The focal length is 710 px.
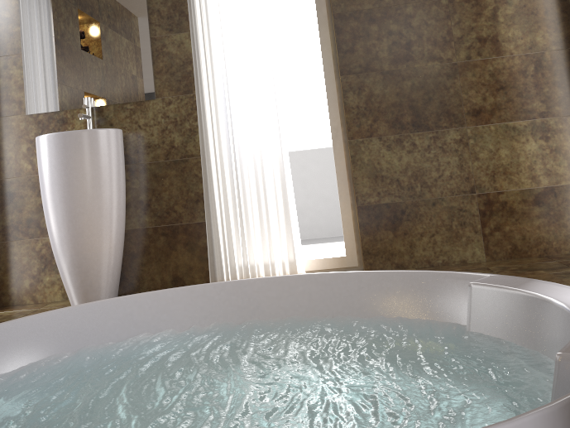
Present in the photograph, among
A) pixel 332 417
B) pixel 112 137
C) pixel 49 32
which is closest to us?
pixel 332 417

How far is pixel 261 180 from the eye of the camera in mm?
3973

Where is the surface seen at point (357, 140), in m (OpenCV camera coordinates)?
(0.40, -0.40, 3.93)

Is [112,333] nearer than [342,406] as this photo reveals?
No

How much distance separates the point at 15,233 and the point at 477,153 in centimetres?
261

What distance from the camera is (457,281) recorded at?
230 centimetres

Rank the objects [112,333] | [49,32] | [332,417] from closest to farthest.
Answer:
[332,417] → [112,333] → [49,32]

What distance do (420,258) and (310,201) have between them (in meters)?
2.67

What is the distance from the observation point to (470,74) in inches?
152

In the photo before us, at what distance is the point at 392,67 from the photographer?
3.89m

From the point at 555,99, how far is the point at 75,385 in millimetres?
2957

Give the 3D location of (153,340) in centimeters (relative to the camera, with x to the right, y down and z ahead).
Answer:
(-42, 40, 238)

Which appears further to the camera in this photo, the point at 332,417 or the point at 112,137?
the point at 112,137

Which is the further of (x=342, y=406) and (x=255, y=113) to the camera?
(x=255, y=113)

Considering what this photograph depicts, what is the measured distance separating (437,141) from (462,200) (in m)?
0.34

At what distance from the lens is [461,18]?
152 inches

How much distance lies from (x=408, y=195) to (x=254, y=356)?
2065mm

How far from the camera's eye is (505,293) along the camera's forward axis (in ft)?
6.63

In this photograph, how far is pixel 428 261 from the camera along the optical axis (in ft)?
13.0

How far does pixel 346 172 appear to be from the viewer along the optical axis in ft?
13.3

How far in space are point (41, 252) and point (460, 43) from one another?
261cm

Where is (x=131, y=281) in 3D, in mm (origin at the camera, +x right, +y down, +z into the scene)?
(-855, 369, 4058)

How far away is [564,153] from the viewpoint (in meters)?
3.87
